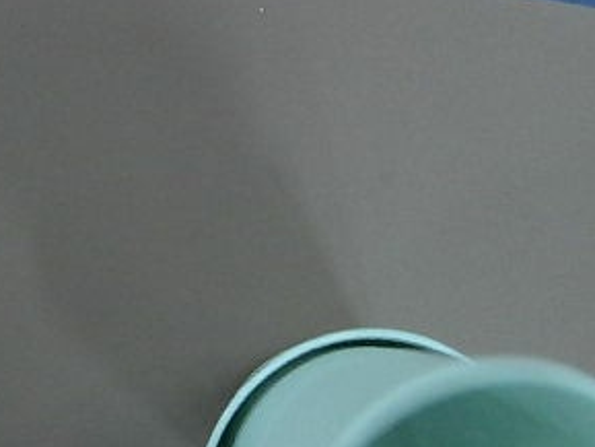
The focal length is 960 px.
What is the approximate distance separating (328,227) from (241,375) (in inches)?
2.03

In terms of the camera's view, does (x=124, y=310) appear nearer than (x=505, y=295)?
Yes

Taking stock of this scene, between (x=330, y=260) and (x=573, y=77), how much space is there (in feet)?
0.31

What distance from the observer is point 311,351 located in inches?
11.56

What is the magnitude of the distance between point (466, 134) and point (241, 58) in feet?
0.24

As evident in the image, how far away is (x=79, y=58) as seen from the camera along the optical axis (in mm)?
267

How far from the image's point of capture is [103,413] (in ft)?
0.94

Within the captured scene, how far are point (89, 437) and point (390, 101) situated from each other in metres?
0.13

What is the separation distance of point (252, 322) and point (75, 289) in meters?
0.05

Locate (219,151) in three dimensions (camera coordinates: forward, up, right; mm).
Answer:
(279, 21, -23)

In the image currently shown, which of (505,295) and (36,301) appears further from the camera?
(505,295)

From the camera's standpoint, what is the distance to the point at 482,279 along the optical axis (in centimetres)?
30.2

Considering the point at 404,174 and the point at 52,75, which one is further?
the point at 404,174

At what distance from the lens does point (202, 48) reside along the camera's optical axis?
0.27 metres

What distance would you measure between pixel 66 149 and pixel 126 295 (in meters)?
0.05

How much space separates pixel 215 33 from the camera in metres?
0.27

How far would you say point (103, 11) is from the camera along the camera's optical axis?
10.47 inches

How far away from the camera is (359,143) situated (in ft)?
0.94

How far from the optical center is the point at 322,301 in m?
0.29

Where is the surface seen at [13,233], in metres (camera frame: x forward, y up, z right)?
(0.272, -0.003, -0.082)

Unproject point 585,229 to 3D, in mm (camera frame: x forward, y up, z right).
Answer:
(306, -1, 89)
